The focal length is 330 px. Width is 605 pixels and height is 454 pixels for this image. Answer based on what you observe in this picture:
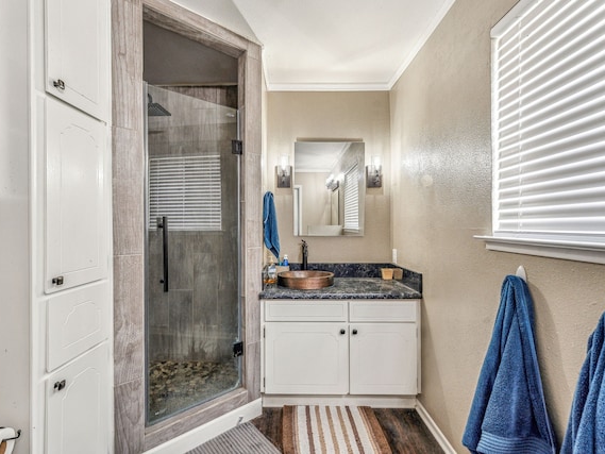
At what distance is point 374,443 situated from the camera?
6.67 feet

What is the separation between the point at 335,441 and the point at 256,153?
192cm

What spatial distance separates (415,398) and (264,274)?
4.65 ft

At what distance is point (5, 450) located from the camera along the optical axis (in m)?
1.03

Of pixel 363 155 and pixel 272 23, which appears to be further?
pixel 363 155

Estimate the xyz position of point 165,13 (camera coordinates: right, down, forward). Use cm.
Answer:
(-76, -118, 181)

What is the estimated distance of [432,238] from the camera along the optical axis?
7.05ft

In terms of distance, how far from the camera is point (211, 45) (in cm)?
213

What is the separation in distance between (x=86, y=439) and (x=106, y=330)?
44 centimetres

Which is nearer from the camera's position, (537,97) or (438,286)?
(537,97)

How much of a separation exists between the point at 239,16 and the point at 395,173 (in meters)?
1.69

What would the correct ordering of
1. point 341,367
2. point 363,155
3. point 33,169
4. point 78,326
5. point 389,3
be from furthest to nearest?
1. point 363,155
2. point 341,367
3. point 389,3
4. point 78,326
5. point 33,169

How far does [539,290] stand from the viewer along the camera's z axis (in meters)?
1.22

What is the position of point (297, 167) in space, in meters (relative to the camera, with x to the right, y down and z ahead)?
(-0.05, -0.53, 2.97)

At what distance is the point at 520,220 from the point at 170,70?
209 centimetres

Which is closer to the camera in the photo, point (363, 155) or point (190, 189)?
point (190, 189)

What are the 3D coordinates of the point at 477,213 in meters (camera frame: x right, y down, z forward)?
(0.83, -0.07, 1.62)

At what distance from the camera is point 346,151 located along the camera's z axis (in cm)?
298

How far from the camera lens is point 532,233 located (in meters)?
1.26

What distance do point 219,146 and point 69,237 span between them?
47.4 inches

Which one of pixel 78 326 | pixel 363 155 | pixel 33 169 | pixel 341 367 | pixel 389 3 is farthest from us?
pixel 363 155

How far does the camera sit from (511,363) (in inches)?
47.8

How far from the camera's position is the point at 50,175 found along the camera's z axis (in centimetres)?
116
